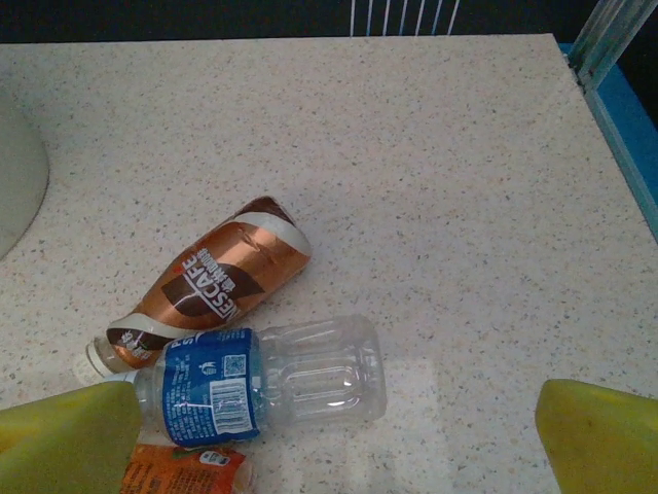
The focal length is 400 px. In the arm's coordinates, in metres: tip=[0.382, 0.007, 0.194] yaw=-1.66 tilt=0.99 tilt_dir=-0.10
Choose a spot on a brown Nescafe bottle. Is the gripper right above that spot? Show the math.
Brown Nescafe bottle: at (222, 280)
Spot straight below the gripper: (328, 453)
Offset right in the picture ≈ -0.066 m
Offset up in the picture ≈ 0.091 m
Picture right, in the arm's axes = (cos(yaw), sin(yaw)) = (cos(-1.66), sin(-1.66)) = (-0.089, -0.996)
Picture up, in the arm's axes = (-sin(yaw), cos(yaw)) = (0.996, -0.089)
Move = offset right · picture right + offset up · picture up = -0.066 · (-0.089, -0.996) + 0.091 · (0.996, -0.089) = (0.097, 0.058) m
Target = tip + move = (0.382, 0.007) + (0.097, 0.058) = (0.479, 0.065) m
Length of the move = √(0.097² + 0.058²) = 0.113 m
Lined up (within 0.02 m)? 0.113 ≥ 0.02, so no
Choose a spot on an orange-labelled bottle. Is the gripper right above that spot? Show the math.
Orange-labelled bottle: at (180, 471)
Spot straight below the gripper: (328, 453)
Offset right in the picture ≈ -0.074 m
Offset up in the picture ≈ -0.012 m
Picture right, in the arm's axes = (cos(yaw), sin(yaw)) = (cos(-1.66), sin(-1.66)) = (-0.089, -0.996)
Picture up, in the arm's axes = (-sin(yaw), cos(yaw)) = (0.996, -0.089)
Move = offset right · picture right + offset up · picture up = -0.074 · (-0.089, -0.996) + (-0.012) · (0.996, -0.089) = (-0.005, 0.075) m
Target = tip + move = (0.382, 0.007) + (-0.005, 0.075) = (0.377, 0.082) m
Length of the move = √((-0.005)² + 0.075²) = 0.075 m
Lined up (within 0.02 m)? 0.075 ≥ 0.02, so no
